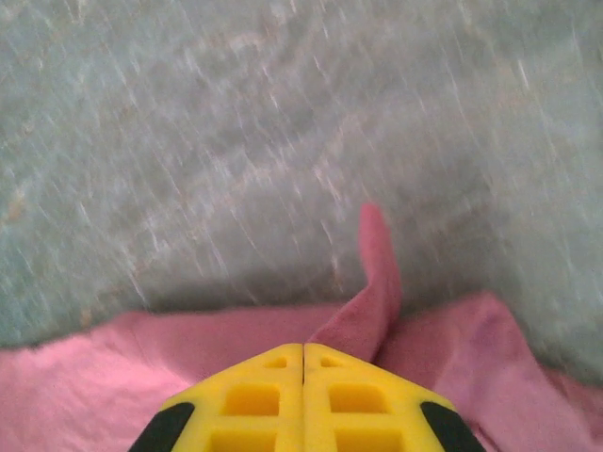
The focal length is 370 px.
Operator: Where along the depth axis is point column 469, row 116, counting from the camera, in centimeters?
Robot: 15.3 cm
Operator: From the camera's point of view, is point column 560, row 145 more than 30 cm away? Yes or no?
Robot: no
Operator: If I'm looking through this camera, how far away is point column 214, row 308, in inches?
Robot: 8.5 in
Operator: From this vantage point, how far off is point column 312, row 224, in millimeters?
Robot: 186 mm
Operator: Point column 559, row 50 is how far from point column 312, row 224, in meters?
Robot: 0.123 m
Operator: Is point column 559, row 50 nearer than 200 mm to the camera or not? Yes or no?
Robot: yes
